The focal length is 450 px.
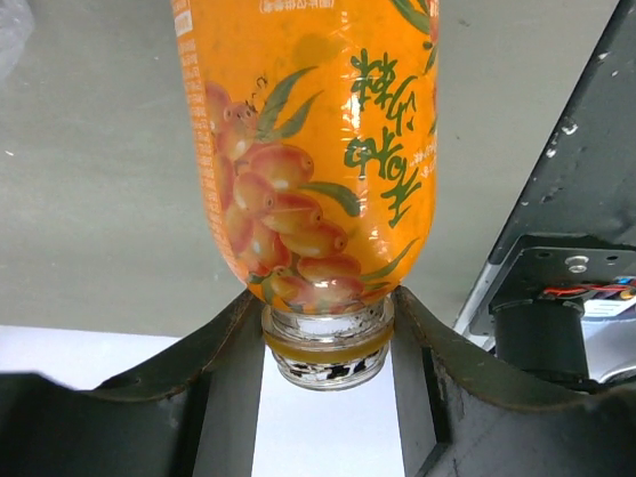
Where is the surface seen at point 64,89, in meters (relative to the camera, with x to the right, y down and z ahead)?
(-0.116, -0.068, 0.205)

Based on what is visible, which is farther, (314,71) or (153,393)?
(314,71)

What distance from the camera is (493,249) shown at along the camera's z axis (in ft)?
0.98

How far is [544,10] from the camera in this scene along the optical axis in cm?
14.6

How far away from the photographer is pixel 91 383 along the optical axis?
682mm

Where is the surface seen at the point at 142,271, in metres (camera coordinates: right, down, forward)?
(-0.157, 0.029, 0.401)

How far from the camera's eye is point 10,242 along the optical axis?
374 millimetres

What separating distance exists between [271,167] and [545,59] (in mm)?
124

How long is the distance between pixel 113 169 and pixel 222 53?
192 millimetres

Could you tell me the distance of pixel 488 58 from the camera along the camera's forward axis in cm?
16.6

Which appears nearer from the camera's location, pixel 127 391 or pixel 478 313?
pixel 127 391

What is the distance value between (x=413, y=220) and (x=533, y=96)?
0.346 ft

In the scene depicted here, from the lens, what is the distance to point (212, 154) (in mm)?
109

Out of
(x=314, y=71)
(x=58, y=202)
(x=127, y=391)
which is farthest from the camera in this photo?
(x=58, y=202)

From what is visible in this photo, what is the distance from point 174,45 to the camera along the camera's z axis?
0.18 meters

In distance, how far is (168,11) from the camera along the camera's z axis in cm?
16.2

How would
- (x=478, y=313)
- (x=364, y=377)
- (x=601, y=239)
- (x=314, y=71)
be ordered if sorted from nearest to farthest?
(x=314, y=71) → (x=364, y=377) → (x=601, y=239) → (x=478, y=313)

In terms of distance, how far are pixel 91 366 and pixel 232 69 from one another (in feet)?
2.38

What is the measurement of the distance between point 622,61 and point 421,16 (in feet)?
0.36

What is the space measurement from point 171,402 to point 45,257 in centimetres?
40.3

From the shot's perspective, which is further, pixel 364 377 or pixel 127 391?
pixel 364 377

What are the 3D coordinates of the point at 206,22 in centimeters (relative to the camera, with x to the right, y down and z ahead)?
(-2.4, -4.6, 9.4)

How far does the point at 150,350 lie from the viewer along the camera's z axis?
2.284ft
